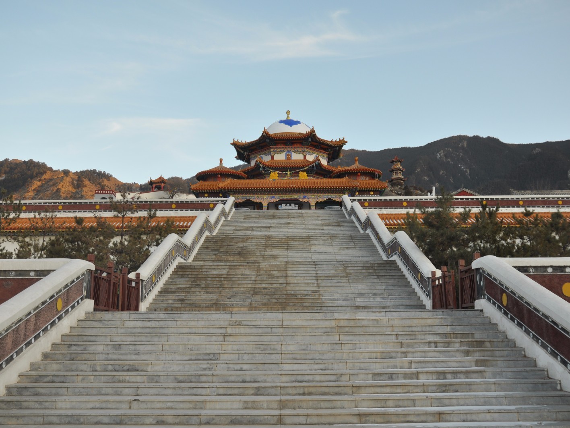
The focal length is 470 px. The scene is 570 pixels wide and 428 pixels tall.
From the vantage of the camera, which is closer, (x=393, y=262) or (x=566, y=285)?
(x=566, y=285)

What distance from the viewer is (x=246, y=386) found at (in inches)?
235

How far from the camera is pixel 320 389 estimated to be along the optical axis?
5.97 metres

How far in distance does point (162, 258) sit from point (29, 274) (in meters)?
3.36

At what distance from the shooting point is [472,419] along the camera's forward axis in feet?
17.8

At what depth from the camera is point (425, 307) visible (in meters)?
9.99

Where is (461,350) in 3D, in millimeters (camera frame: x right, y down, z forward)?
(2581, 1982, 6907)

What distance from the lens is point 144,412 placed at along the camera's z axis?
5.52 meters

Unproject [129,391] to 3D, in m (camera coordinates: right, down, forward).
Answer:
(-1.99, 2.26, 6.03)

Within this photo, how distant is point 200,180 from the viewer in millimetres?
36572

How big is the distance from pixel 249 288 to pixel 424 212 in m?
5.20

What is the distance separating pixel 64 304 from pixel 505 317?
7120 millimetres

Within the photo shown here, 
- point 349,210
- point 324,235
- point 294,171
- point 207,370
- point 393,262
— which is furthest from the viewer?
point 294,171

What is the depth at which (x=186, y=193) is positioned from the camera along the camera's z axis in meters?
68.5

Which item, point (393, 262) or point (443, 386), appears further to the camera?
point (393, 262)

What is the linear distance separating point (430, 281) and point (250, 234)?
8323 mm

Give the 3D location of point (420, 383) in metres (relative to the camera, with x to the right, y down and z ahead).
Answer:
(1.73, 2.16, 6.05)

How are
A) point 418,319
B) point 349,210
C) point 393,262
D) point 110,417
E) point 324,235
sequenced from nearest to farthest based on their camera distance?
point 110,417 → point 418,319 → point 393,262 → point 324,235 → point 349,210

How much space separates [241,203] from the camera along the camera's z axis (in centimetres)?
2927

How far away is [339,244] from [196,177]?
74.7 ft

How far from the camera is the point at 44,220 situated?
21338 mm

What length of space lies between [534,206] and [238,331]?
769 inches
